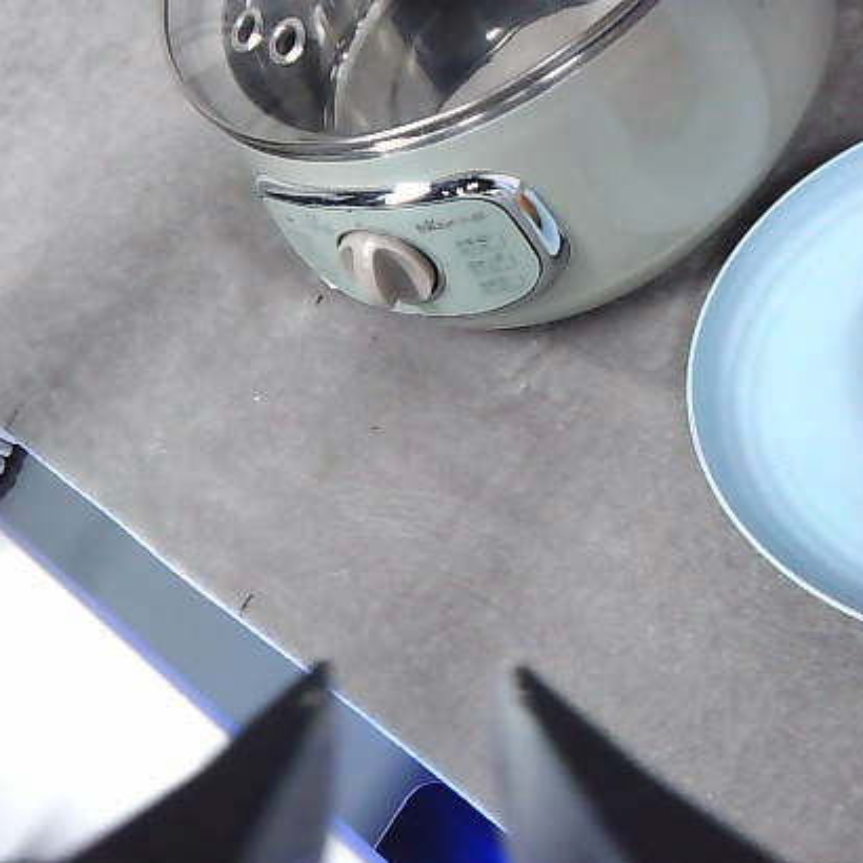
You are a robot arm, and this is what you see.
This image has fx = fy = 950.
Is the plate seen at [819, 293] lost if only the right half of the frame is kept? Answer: no
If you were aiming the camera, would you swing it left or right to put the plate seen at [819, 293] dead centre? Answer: right
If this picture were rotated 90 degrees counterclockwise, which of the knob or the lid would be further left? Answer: the lid
